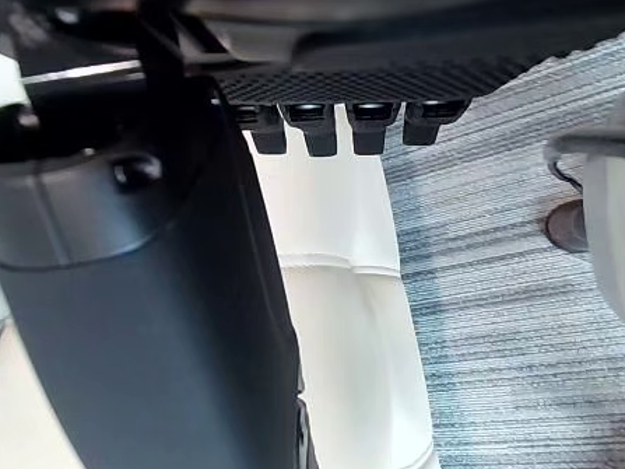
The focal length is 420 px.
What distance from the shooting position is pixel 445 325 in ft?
1.890

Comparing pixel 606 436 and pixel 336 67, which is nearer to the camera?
pixel 336 67

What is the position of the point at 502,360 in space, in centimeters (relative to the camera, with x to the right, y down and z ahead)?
(24.7, 16.2, 54.6)

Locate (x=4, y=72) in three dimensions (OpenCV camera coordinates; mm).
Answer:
(-231, -122, 316)

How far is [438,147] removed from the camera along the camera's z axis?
590mm

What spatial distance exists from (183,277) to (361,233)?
356mm

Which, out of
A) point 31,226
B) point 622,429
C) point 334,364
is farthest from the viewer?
point 622,429

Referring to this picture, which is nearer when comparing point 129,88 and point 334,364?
point 129,88

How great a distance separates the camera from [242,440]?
6.4cm

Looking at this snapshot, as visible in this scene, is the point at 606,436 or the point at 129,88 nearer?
the point at 129,88

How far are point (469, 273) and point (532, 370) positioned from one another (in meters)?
0.139

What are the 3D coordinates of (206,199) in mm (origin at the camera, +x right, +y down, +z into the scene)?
(-14, -5, 55)

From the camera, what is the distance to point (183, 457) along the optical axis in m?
0.062

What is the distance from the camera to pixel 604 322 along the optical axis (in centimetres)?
50.4

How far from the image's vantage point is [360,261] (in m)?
0.383

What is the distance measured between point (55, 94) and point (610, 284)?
21.4 cm

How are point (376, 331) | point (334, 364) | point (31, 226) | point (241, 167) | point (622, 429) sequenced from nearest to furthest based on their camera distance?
point (31, 226) → point (241, 167) → point (334, 364) → point (376, 331) → point (622, 429)

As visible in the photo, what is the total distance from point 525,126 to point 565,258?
17.8 cm

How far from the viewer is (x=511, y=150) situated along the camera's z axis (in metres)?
0.549

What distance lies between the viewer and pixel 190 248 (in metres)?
0.053

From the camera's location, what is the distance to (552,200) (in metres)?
0.527

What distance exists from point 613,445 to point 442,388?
198mm

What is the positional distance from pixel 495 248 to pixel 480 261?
0.085 feet
